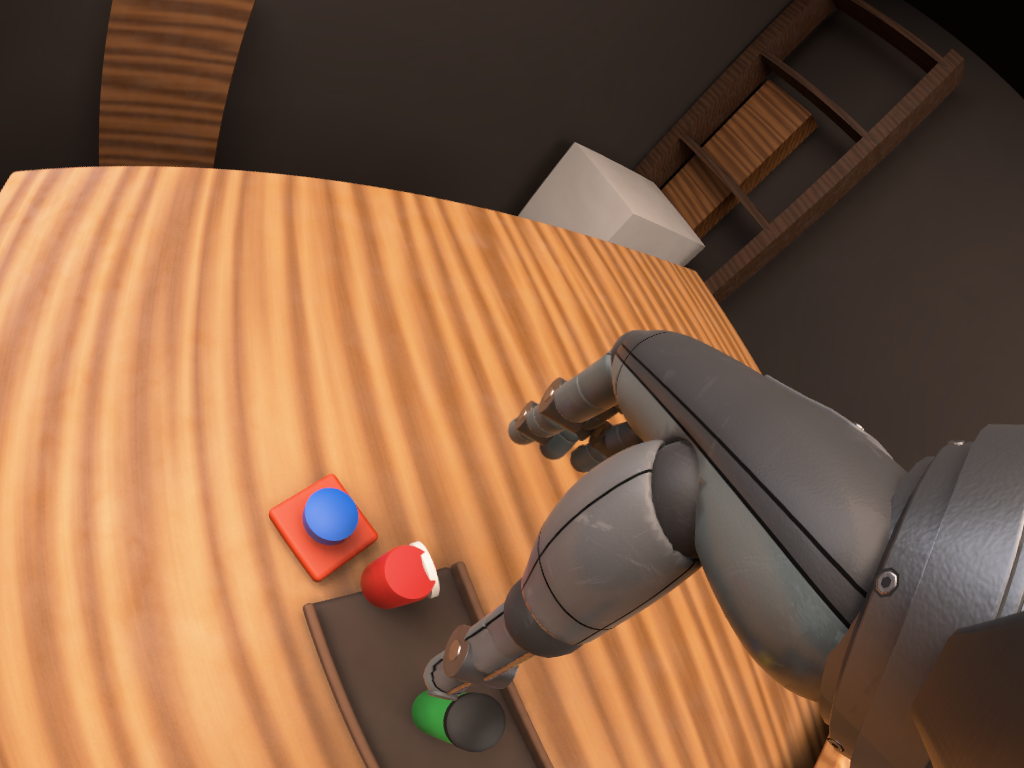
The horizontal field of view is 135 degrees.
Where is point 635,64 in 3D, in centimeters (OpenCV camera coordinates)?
(54.2, -140.3, 150.2)

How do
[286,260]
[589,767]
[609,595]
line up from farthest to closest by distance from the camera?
[286,260] → [589,767] → [609,595]

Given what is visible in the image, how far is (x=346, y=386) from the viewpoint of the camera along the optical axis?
14.11 inches

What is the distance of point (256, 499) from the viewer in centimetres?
26.6

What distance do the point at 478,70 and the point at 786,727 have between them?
199.4 cm

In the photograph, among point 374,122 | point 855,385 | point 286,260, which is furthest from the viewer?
point 855,385

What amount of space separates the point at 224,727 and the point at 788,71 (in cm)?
250.4

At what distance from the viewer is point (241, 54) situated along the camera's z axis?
36.08 inches

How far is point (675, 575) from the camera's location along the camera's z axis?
0.270ft

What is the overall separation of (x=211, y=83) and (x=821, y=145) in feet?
8.351

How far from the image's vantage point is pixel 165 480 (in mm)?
231

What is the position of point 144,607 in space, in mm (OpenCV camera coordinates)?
(-233, 142, 180)

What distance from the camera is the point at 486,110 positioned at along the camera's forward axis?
153.0cm

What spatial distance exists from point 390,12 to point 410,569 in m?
1.569

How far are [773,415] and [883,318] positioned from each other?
219.6cm

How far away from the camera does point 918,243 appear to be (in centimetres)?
128.9

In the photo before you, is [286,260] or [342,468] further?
[286,260]

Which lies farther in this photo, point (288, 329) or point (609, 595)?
point (288, 329)

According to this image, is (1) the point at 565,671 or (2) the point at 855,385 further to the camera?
(2) the point at 855,385

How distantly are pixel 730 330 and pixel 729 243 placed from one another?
137.4 cm

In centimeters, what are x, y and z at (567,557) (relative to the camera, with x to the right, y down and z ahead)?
(1.2, 3.8, 9.1)

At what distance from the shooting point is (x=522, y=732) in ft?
0.834

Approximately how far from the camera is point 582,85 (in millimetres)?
1548
